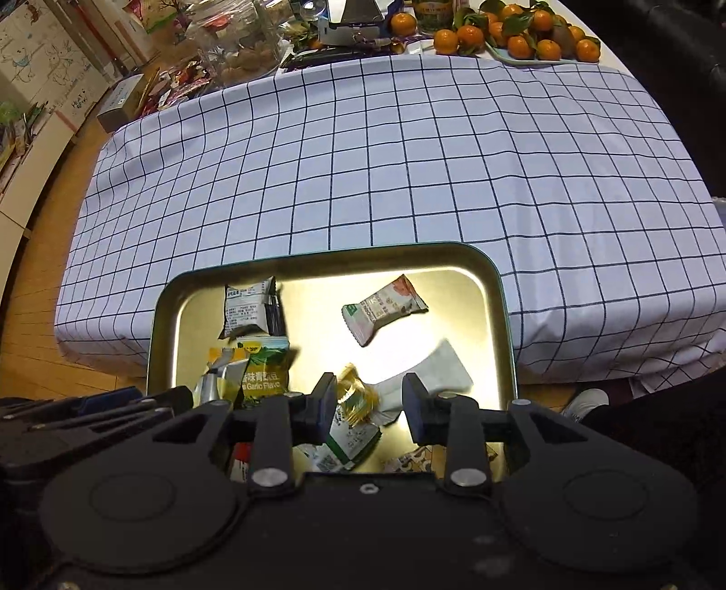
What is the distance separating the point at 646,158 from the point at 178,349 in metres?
0.576

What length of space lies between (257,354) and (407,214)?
0.613 feet

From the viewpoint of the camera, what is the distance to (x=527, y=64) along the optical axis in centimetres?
37.1

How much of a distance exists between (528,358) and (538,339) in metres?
0.030

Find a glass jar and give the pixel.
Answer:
[236,49]

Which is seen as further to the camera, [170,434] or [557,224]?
[557,224]

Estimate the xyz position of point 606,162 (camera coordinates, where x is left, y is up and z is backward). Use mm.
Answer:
(-269, 154, -296)

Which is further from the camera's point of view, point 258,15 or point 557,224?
point 258,15

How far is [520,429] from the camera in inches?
2.82

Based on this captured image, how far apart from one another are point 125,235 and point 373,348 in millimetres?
413

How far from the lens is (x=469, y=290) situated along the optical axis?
0.273m

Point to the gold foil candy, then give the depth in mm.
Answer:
(356,397), 235 mm

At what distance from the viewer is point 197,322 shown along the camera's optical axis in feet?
0.988

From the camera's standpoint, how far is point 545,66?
1.200 ft

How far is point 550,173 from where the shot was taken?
30.4 centimetres

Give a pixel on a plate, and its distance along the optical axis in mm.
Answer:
(500, 55), 385 mm

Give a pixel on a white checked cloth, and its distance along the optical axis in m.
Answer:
(408, 159), 0.342 m

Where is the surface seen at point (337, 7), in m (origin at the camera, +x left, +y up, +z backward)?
(0.051, 0.445, -0.379)

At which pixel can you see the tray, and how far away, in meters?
[499, 290], 0.239 meters

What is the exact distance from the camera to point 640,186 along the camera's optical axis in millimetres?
277

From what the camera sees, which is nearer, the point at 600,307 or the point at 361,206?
the point at 600,307

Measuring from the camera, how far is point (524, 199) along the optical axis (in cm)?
29.7
